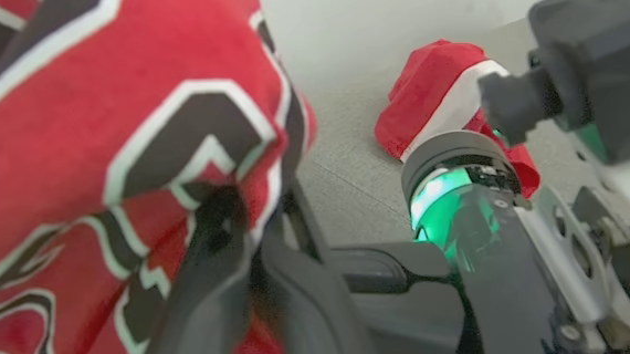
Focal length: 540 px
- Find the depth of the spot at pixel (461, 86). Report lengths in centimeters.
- ~51.4 cm
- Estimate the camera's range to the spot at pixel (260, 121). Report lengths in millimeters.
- ~91 mm
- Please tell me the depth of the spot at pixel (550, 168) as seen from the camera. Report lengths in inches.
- ~21.7 in
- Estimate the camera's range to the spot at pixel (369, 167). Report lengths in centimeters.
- ~59.4 cm
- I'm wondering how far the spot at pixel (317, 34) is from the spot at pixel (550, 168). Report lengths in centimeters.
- ~55.5 cm
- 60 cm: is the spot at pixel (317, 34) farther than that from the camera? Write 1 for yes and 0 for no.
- 1
